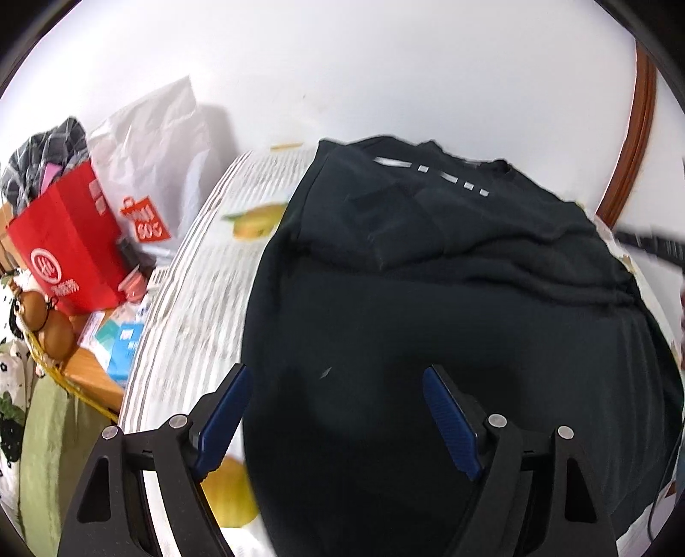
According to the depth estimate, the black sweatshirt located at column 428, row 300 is 186 millimeters from the camera.
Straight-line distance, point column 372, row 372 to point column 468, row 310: 88 millimeters.
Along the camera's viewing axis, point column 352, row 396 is 142 millimeters out.
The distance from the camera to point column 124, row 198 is 299 millimeters.
